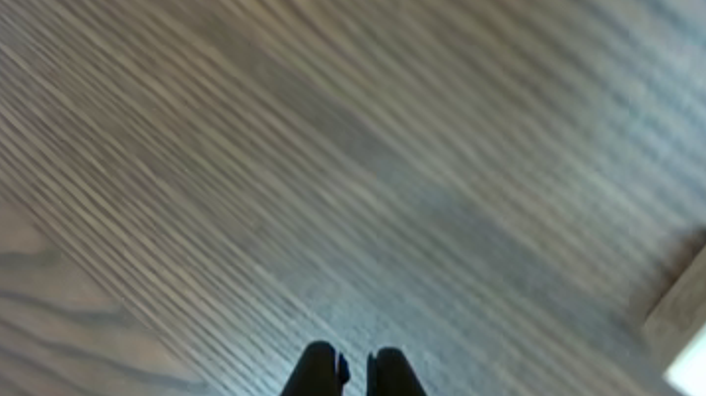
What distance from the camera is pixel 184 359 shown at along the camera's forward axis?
19.6cm

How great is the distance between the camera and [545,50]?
0.504ft

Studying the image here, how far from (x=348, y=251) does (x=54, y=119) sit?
0.099 meters

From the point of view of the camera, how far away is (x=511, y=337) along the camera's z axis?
16.8 centimetres

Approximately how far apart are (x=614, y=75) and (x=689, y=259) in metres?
0.048

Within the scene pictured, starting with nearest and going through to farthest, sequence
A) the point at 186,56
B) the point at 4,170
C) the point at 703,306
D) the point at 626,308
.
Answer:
the point at 703,306
the point at 626,308
the point at 186,56
the point at 4,170

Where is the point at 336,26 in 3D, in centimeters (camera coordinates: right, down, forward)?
(-0.4, -4.6, 16.7)

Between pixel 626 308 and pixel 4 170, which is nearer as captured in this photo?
pixel 626 308

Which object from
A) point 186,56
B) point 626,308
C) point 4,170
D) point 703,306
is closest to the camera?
point 703,306

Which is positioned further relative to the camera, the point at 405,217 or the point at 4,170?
the point at 4,170

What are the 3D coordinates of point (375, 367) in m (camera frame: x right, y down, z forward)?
(0.003, 0.022, 0.086)

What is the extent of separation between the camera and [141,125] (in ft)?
0.614

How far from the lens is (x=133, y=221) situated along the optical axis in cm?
19.3

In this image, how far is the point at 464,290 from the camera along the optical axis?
16.9 cm

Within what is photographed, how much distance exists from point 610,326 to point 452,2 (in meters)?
0.090

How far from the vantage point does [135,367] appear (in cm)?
20.1

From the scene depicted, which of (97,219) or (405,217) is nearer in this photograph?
(405,217)

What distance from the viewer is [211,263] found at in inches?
7.41

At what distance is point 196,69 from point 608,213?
0.383ft

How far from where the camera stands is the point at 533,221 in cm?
16.2

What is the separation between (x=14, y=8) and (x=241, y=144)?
8.4cm

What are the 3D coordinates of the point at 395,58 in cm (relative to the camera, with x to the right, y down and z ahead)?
(1.1, -3.6, 16.4)
